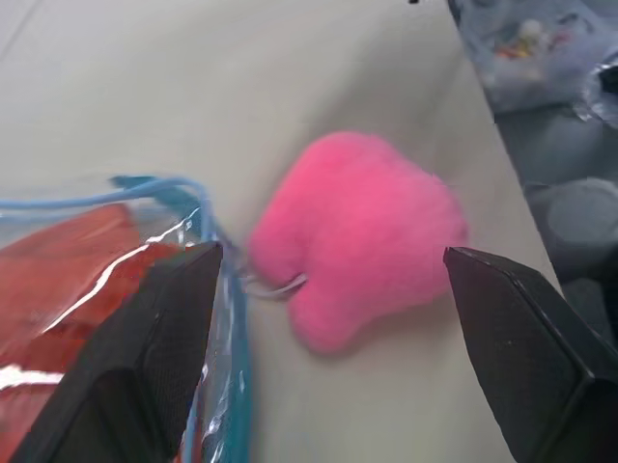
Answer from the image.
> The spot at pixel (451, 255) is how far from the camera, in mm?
Close to 101mm.
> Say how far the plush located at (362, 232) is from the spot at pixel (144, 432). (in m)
~0.096m
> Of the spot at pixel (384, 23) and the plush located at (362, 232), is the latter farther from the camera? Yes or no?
No
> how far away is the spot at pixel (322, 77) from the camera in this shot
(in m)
It's 0.285m away.
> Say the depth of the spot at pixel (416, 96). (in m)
0.265m.
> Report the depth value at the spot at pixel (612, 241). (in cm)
Approximately 31.9cm.
